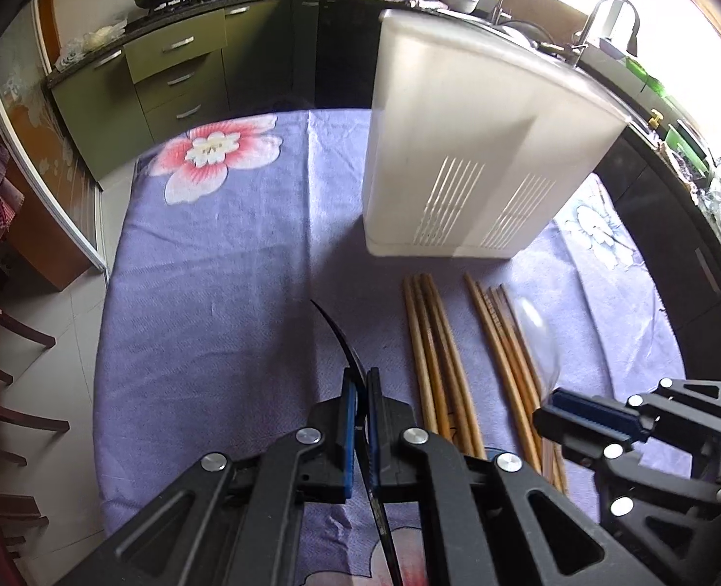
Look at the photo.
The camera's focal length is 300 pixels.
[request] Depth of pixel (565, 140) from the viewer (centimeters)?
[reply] 11.8 centimeters
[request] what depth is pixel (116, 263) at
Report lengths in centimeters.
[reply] 20.1 centimeters
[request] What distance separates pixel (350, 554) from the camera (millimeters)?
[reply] 127 millimeters
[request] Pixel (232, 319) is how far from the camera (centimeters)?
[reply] 19.0 centimeters
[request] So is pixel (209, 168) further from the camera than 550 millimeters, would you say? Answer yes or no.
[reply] no
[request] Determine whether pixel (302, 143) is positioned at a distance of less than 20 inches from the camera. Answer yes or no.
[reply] yes
